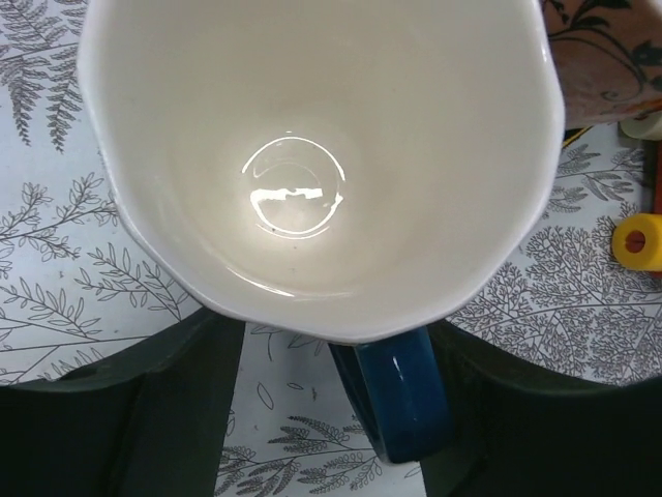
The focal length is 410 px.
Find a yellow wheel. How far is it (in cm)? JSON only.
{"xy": [637, 235], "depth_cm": 18.8}
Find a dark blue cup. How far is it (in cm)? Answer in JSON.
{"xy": [391, 378], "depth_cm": 7.9}
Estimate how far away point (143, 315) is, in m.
0.169
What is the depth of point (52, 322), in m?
0.163
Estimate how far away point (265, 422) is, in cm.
17.6
